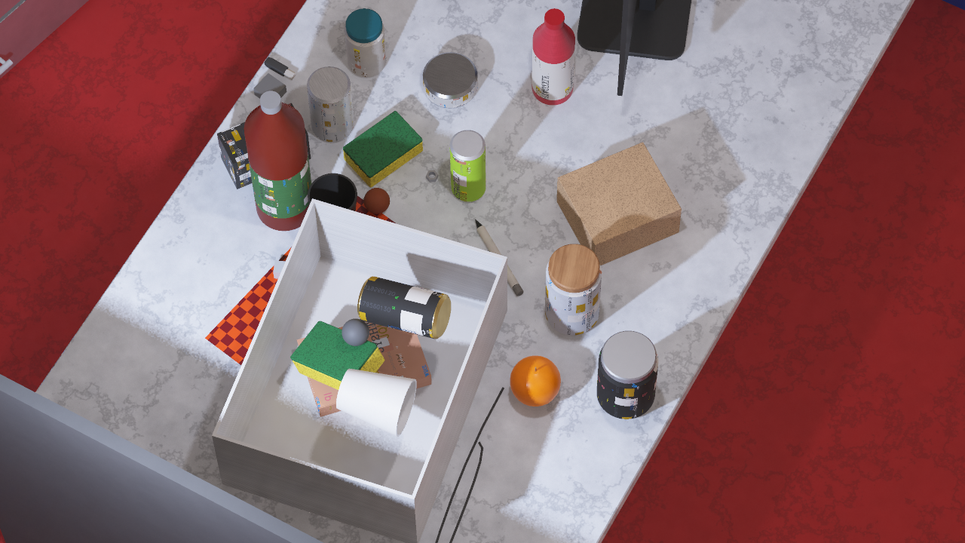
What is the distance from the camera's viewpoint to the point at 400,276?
171.85 inches

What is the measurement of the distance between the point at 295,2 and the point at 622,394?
4.718 feet

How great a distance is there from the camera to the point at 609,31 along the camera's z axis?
4572 mm

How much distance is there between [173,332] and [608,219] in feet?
2.193

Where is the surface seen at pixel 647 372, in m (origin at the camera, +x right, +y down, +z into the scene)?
(0.236, 0.144, 4.161)

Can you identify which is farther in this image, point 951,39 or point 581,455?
point 951,39

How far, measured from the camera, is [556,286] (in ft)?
13.858

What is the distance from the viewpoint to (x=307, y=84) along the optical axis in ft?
14.449

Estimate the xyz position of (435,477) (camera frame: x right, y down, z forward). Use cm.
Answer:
(-6.7, 29.2, 415.3)

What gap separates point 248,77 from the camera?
5271 millimetres

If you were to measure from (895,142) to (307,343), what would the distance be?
141.0cm

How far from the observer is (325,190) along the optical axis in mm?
4367

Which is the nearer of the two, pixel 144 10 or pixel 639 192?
pixel 639 192

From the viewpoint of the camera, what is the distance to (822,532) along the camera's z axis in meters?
4.851

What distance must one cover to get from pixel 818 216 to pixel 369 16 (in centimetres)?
105.3

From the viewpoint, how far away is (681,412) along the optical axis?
4.955 meters
